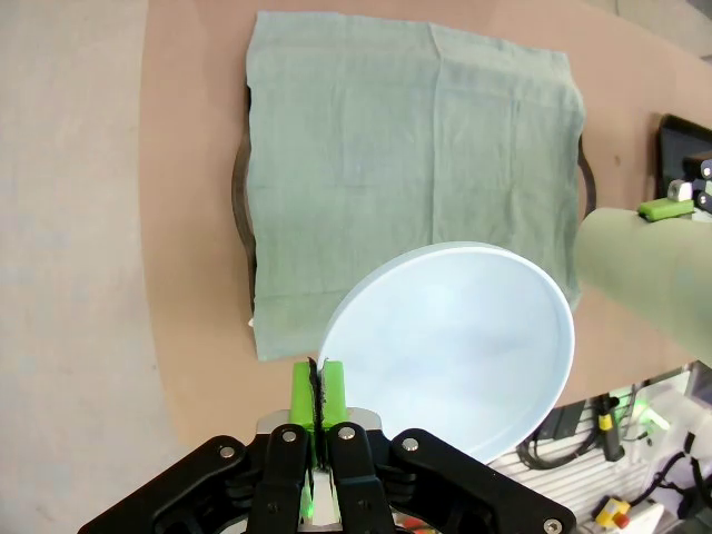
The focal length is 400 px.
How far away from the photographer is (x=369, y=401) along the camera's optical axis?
0.621 ft

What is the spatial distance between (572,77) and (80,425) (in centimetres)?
160.5

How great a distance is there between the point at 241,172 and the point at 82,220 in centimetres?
84.9

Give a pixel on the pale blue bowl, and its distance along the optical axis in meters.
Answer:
[456,346], 0.188 meters

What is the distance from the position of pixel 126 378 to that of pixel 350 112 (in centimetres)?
110.1

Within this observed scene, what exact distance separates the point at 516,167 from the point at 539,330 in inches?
12.75

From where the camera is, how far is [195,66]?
1.223 feet

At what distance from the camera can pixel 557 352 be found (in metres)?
0.175

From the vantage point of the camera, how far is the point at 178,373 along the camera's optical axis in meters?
0.426

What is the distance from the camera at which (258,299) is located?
0.408 metres

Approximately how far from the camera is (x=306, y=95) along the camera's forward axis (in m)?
0.387

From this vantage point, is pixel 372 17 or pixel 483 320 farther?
pixel 372 17

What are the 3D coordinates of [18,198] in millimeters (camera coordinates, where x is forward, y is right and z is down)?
(895, -970, -228)

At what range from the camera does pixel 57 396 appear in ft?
3.542

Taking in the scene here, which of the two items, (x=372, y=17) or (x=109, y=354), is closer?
(x=372, y=17)

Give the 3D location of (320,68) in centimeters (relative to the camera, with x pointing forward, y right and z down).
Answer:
(38.1, -2.7, -21.5)

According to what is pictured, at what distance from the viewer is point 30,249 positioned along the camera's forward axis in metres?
0.940

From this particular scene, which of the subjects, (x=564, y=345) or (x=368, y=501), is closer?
(x=368, y=501)
